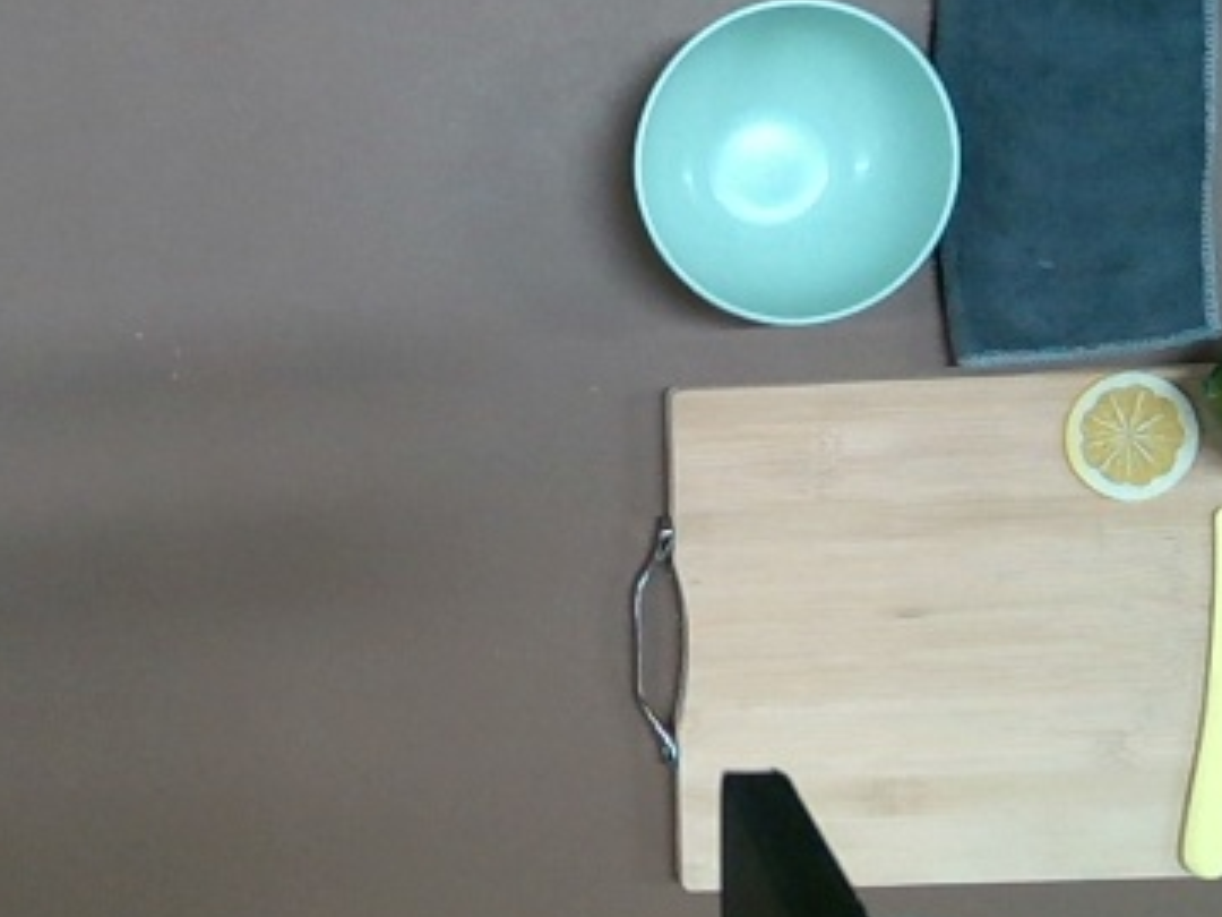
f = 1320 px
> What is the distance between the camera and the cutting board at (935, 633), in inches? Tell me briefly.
From where the picture was taken, the cutting board at (935, 633) is about 23.5 inches away.
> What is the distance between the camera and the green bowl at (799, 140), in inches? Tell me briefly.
From where the picture was taken, the green bowl at (799, 140) is about 22.7 inches away.
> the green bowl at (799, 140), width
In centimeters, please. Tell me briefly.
From the image, the width of the green bowl at (799, 140) is estimated at 13.2 centimeters.
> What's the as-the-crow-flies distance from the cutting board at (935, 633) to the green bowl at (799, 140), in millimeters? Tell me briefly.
From the cutting board at (935, 633) to the green bowl at (799, 140) it is 232 millimeters.
